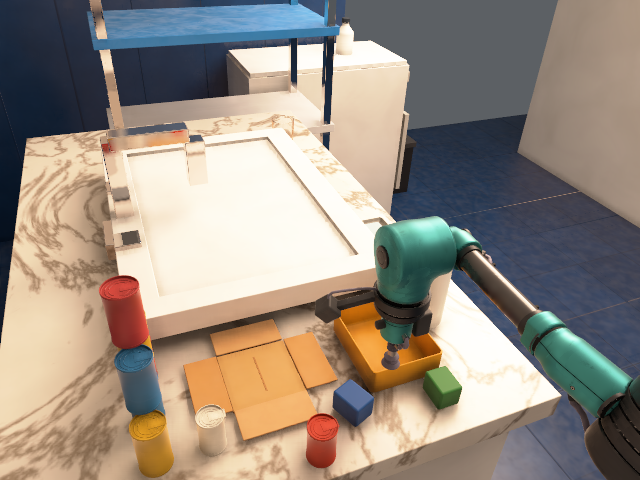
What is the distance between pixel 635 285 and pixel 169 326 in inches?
95.08

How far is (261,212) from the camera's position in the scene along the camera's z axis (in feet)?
3.816

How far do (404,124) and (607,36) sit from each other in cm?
133.6

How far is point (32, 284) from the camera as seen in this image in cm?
104.1

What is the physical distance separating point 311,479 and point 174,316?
0.343 metres

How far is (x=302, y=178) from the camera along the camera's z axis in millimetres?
1281

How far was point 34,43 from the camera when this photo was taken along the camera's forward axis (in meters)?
2.228

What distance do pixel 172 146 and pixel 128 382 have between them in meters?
0.871

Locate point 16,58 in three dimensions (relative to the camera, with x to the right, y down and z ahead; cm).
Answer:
(-129.0, -77.1, 223.3)

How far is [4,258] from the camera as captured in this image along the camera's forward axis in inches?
99.38

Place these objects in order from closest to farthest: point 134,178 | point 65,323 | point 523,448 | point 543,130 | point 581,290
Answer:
1. point 65,323
2. point 134,178
3. point 523,448
4. point 581,290
5. point 543,130

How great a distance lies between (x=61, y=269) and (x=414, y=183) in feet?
8.299

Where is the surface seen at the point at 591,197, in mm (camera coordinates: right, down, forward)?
(1668, -261, 3229)

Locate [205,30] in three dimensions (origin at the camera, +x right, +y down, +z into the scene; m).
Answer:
(-0.364, -0.666, 1.671)

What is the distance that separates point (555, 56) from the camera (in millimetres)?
3286

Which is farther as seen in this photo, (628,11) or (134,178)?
(628,11)

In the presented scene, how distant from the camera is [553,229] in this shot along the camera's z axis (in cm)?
291.7

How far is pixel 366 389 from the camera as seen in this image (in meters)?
0.855

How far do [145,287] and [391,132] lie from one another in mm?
1946

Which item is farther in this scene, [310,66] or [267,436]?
[310,66]

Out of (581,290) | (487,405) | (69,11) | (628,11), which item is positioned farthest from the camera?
(628,11)

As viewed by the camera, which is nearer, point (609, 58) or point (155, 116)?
point (155, 116)

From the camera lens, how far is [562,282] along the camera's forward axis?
8.283 ft
